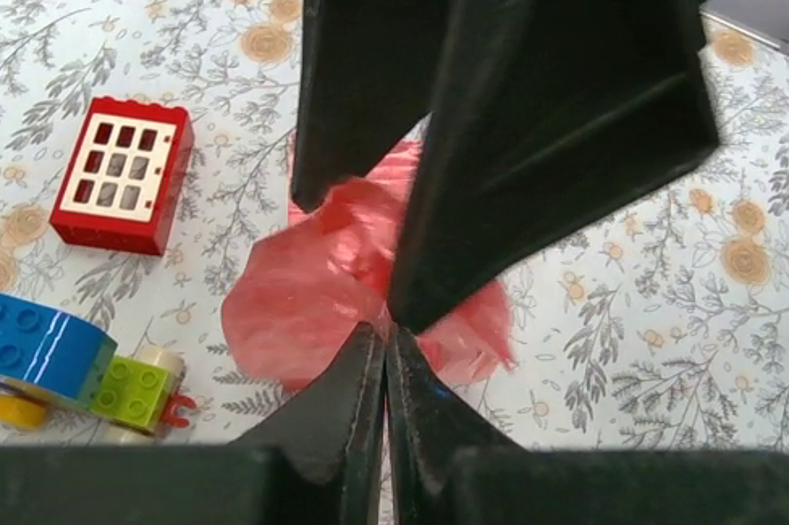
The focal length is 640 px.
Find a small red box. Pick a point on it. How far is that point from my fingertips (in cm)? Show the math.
Where the fingertips would meet: at (385, 338), depth: about 14.9 cm
Small red box: at (130, 165), depth: about 40.2 cm
Forward = object depth - fingertip depth = 40.2 - 14.9 = 25.3 cm
Right of the fingertips: about -16.5 cm
Down from the fingertips: about -7.9 cm
Total distance = sqrt(forward^2 + right^2 + down^2) = sqrt(25.3^2 + (-16.5)^2 + (-7.9)^2) = 31.2 cm
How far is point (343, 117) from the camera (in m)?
0.182
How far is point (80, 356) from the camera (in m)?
0.271
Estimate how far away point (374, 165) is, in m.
0.196
